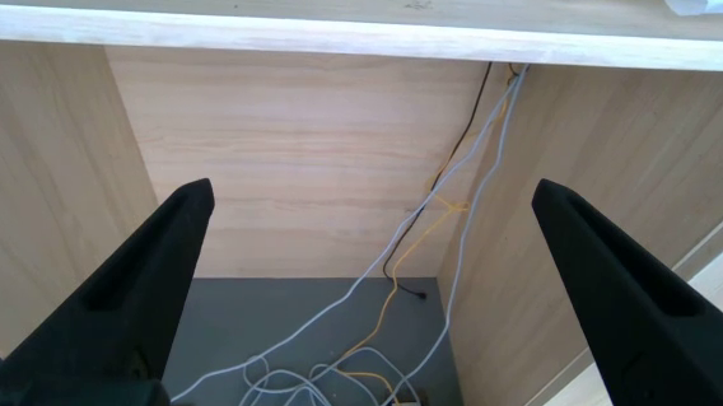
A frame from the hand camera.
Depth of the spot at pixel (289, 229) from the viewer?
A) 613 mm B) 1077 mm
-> B
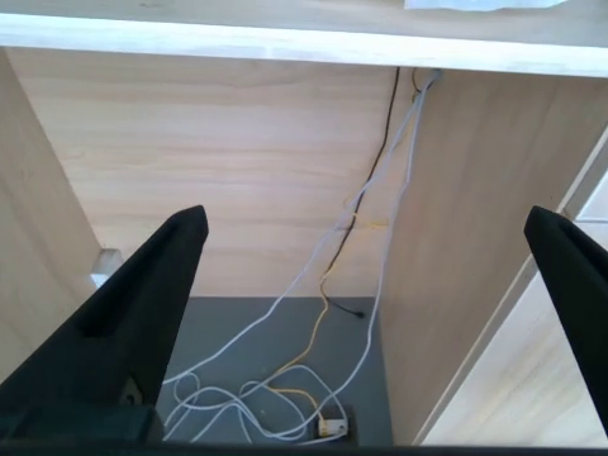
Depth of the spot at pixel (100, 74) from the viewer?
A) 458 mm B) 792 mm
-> B
